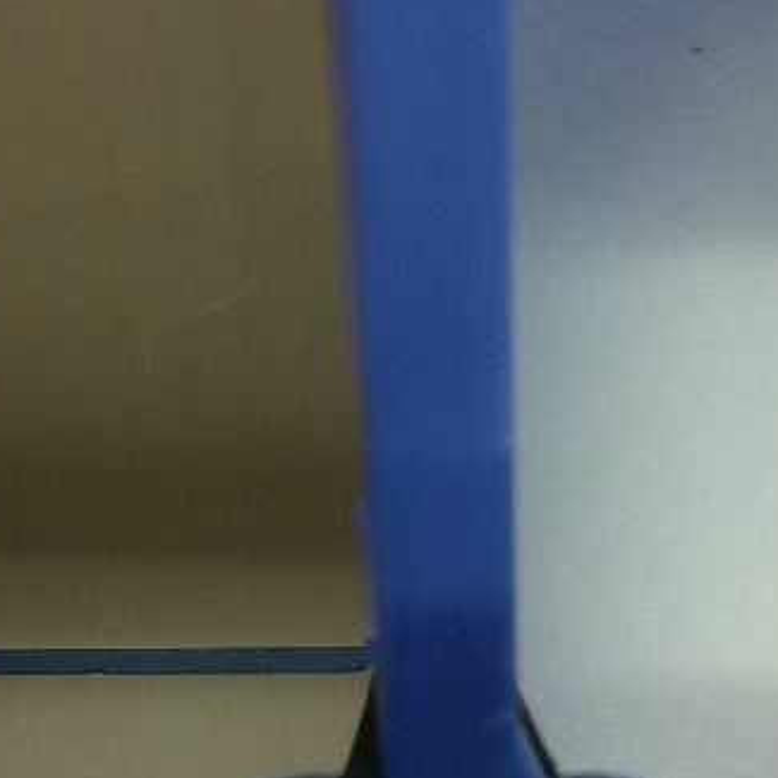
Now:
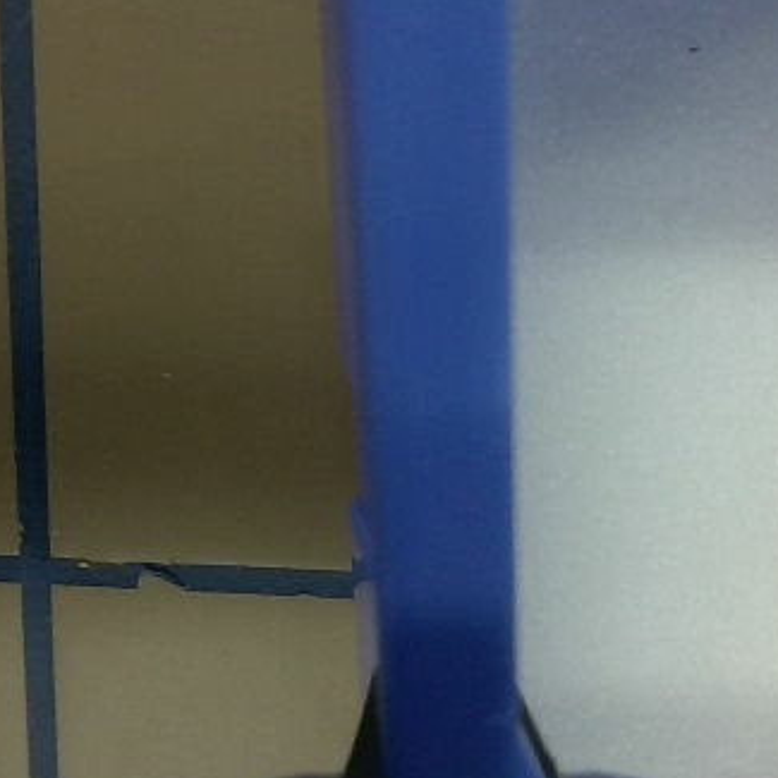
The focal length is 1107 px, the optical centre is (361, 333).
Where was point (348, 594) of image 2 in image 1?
[138, 670]
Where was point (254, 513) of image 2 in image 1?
[40, 598]
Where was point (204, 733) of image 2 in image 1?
out of view
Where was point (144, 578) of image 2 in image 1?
out of view
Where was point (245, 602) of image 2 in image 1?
[41, 682]
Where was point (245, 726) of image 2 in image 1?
on the gripper
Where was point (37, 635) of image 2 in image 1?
out of view
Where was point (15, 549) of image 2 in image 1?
out of view
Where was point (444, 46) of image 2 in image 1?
moved
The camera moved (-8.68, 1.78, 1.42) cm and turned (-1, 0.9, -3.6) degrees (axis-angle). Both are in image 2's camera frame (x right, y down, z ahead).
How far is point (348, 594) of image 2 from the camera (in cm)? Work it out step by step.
Same point in image 1: (138, 670)
Lens distortion: small
Without the rotation = (138, 670) rotated by (1, -0.9, 3.6) degrees = (101, 635)
Disparity in x = 101 - 348 = -247 px
Pixels from centre = 101 - 361 = -260 px
Depth = (focal length × move right - pixels from centre × move ahead) / disparity = (1107 × (-8.68) - (-260) × 1.42) / (-247) = (-9608.76 - (-369.2)) / (-247) = -9239.56 / (-247) = 37.4 cm
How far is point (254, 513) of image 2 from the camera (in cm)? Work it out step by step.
Same point in image 1: (40, 598)
Lens distortion: small
Without the rotation = (40, 598) rotated by (1, -0.9, 3.6) degrees = (7, 558)
Disparity in x = 7 - 254 = -247 px
Pixels from centre = 7 - 361 = -354 px
Depth = (focal length × move right - pixels from centre × move ahead) / disparity = (1107 × (-8.68) - (-354) × 1.42) / (-247) = (-9608.76 - (-502.68)) / (-247) = -9106.08 / (-247) = 36.9 cm
